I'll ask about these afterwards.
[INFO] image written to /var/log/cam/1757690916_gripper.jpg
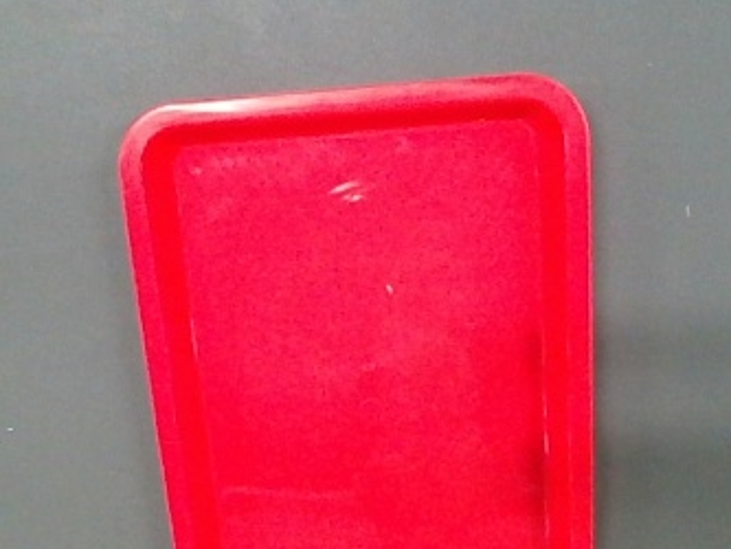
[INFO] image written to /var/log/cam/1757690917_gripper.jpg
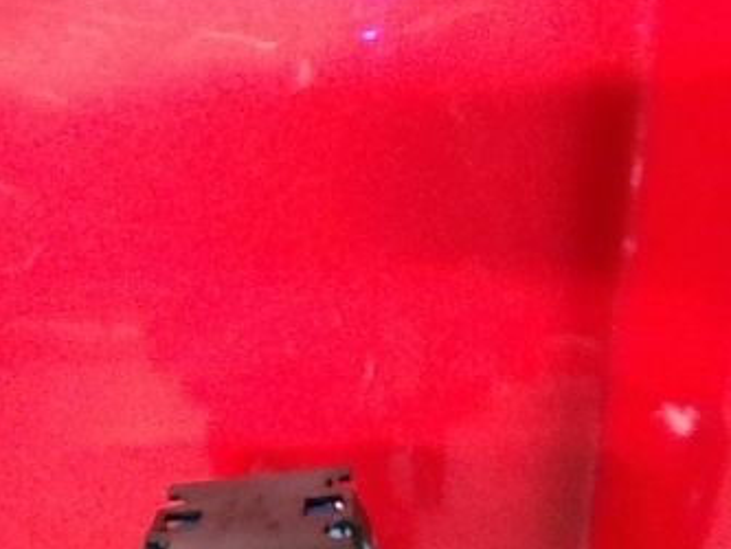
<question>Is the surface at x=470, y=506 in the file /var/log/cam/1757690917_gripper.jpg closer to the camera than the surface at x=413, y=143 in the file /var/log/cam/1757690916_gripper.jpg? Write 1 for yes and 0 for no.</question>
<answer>1</answer>
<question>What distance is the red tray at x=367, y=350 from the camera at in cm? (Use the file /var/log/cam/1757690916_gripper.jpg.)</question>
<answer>About 53 centimetres</answer>
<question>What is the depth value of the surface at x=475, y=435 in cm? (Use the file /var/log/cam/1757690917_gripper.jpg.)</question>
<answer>About 16 centimetres</answer>
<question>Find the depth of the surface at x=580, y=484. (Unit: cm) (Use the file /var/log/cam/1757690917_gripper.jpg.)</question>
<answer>About 16 centimetres</answer>
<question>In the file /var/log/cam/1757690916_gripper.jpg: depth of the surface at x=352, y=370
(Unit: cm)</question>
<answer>About 53 centimetres</answer>
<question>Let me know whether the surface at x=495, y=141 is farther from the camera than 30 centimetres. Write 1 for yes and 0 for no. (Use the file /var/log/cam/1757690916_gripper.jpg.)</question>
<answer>1</answer>
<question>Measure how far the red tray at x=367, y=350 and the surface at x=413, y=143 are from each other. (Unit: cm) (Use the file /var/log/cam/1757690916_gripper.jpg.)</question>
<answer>About 13 centimetres</answer>
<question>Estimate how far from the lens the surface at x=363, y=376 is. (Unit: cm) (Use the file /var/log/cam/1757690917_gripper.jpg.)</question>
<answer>About 15 centimetres</answer>
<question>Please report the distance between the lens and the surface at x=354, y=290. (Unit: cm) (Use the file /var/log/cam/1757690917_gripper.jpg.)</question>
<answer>About 15 centimetres</answer>
